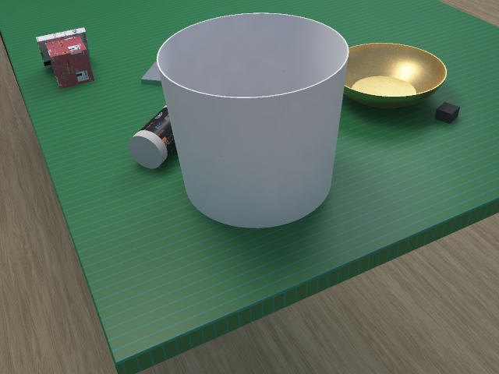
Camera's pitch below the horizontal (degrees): 39 degrees
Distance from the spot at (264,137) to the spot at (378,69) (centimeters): 44.6 cm
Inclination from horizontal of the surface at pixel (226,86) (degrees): 87 degrees
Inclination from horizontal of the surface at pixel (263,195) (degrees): 87 degrees
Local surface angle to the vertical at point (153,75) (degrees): 89 degrees
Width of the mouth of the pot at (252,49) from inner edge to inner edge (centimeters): 21.6 cm
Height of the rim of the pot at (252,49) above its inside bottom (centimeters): 18.6 cm
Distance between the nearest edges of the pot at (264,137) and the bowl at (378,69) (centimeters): 10.1 cm
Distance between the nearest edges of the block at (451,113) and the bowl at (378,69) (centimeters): 2.1 cm
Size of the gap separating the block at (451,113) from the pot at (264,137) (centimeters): 20.4 cm
